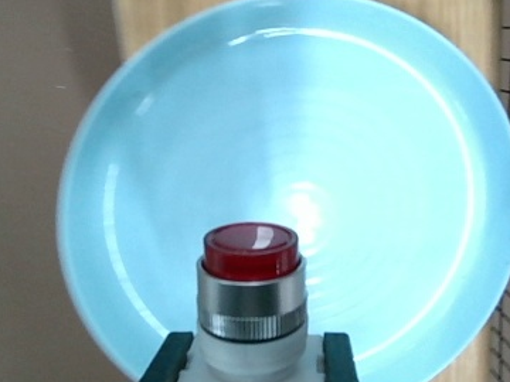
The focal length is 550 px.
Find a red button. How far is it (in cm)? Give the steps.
Location: (247, 251)
Edges: (204, 251), (298, 251)
Apparent span = 298 − 204 = 94 px
Actual span ≈ 2.2 cm
Distance = focal length × actual span / apparent span = 550 × 2.2 / 94 = 12.9 cm
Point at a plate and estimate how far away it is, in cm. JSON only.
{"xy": [312, 112], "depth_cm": 22.2}
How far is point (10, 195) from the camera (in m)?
0.375
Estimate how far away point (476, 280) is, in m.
0.240
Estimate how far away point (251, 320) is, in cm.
12.6
